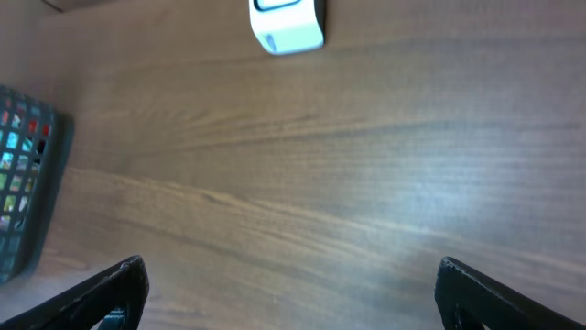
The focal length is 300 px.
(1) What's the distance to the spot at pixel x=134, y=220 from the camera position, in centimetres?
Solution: Approximately 48.9 centimetres.
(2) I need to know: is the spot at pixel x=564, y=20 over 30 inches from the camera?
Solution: No.
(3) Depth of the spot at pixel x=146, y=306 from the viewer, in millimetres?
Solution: Approximately 443 millimetres.
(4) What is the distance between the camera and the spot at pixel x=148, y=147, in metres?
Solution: Approximately 0.510 metres.
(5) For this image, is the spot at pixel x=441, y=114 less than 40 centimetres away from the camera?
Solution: Yes.
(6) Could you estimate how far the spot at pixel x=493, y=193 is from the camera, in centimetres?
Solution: Approximately 28.9 centimetres.
